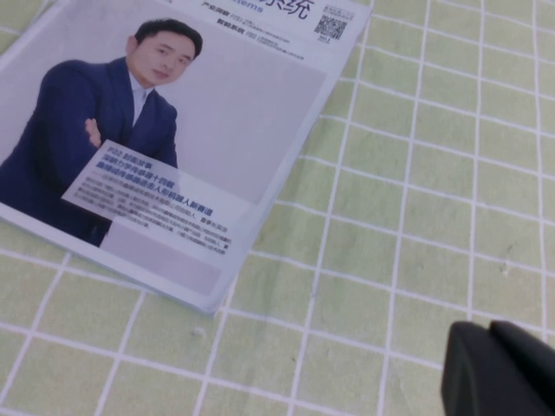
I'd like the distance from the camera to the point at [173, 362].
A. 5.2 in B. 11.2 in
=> B
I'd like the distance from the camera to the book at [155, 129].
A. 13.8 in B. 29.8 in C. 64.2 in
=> A
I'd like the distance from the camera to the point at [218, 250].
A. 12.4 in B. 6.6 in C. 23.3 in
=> A
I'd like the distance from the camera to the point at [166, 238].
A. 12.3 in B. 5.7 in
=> A
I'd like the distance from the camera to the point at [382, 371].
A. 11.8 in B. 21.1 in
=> A
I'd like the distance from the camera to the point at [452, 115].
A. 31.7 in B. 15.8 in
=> B
